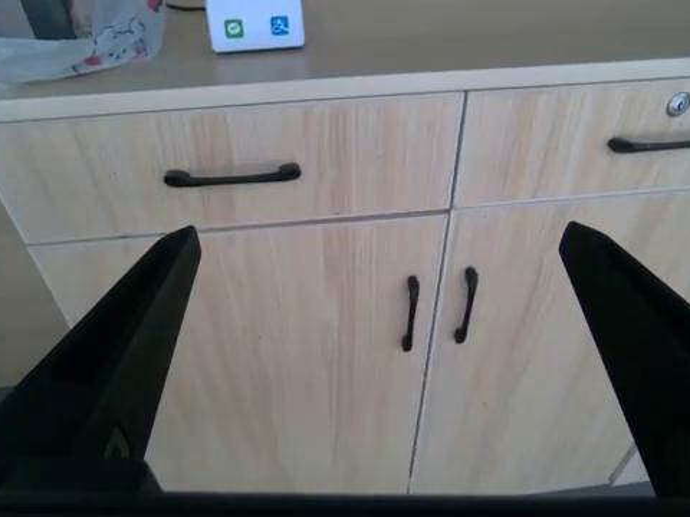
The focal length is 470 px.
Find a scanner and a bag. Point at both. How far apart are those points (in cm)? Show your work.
Scanner: pixel (255, 23), depth ≈ 45.4 cm
Bag: pixel (20, 52), depth ≈ 36.5 cm
Difference in the image plane ≈ 17.9 cm
Depth difference = 45.4 − 36.5 = 8.9 cm
Distance = √(difference in the image plane² + depth difference²) = √(17.9² + 8.9²) = 20.0 cm
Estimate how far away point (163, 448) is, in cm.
74.7
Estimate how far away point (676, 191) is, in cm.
56.3
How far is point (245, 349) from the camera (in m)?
0.622
